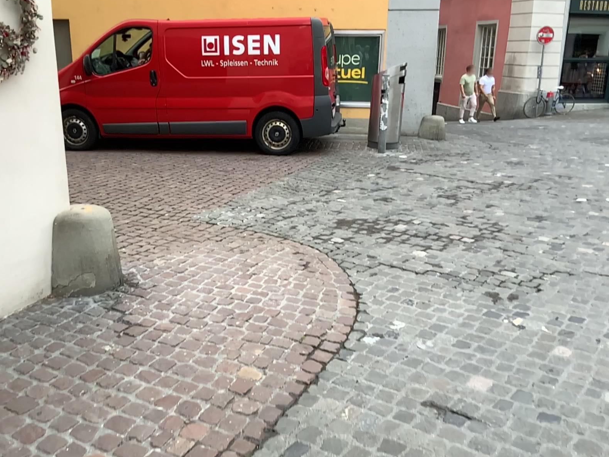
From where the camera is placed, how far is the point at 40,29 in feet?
10.6

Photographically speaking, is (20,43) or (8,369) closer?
(8,369)

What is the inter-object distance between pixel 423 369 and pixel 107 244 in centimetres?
196

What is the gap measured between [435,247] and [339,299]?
130cm

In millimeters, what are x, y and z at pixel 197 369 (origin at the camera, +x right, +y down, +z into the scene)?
(-501, 659, 2877)

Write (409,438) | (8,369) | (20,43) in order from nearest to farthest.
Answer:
(409,438) → (8,369) → (20,43)

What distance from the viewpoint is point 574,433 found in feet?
7.96

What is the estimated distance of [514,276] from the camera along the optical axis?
13.5ft

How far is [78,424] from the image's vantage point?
2.44m

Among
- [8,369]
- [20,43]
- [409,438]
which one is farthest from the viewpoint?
[20,43]

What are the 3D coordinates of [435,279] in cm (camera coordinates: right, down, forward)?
(86, 33, 408)

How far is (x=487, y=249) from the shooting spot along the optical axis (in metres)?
4.67

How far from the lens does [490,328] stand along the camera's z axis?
3.34 meters

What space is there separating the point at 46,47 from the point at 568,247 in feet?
12.7

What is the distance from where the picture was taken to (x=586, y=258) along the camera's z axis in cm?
448

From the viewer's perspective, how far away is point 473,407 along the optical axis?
8.53 ft

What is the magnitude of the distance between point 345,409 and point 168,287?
1.58 m

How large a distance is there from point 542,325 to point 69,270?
8.81 feet

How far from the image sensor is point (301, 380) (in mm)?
2831

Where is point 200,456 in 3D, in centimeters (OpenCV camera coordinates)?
(-39, 85, 230)

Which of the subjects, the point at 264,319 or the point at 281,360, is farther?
the point at 264,319

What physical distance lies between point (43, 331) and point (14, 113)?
1152mm
